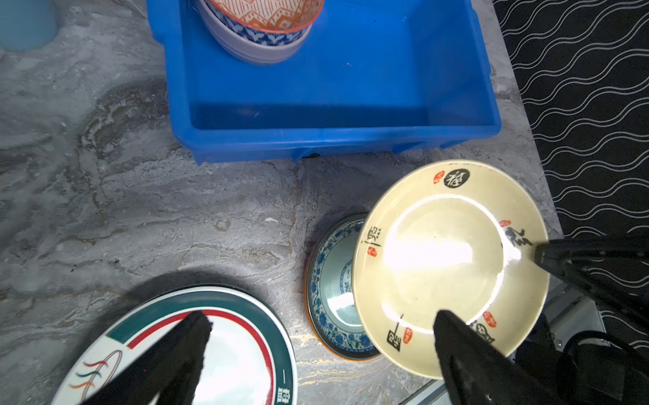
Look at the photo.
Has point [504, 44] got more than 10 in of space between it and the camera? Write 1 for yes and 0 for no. 1
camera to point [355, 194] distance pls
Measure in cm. Approximately 31.8 cm.
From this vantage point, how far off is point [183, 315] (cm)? Approximately 21.4 cm.
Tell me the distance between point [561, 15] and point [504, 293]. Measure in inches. Approximately 24.0 in.
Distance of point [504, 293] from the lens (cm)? Approximately 19.9 cm.
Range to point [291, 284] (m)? Approximately 0.273 m.
